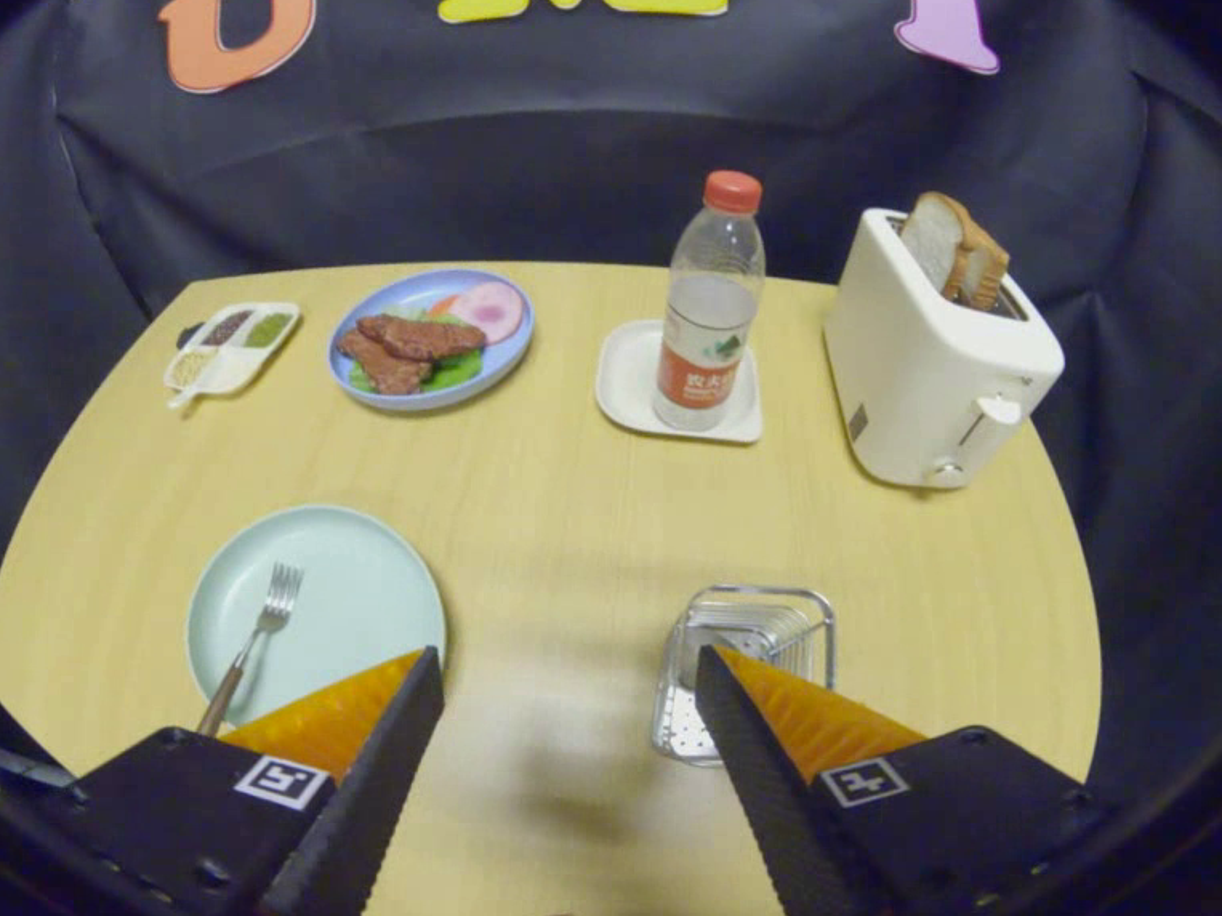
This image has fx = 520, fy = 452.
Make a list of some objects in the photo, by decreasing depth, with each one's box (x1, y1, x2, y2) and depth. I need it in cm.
1. blue oval plate: [327, 267, 535, 412]; 52.9 cm
2. cooked meat steak: [357, 315, 487, 362]; 44.9 cm
3. cooked meat steak: [338, 330, 432, 396]; 42.8 cm
4. silver fork: [197, 562, 303, 735]; 32.1 cm
5. light green plate: [186, 504, 447, 724]; 31.5 cm
6. metal wire basket: [649, 585, 836, 765]; 28.6 cm
7. plastic water bottle: [653, 170, 766, 431]; 27.3 cm
8. white toaster: [823, 208, 1063, 488]; 26.7 cm
9. bread slice: [900, 191, 1009, 311]; 26.3 cm

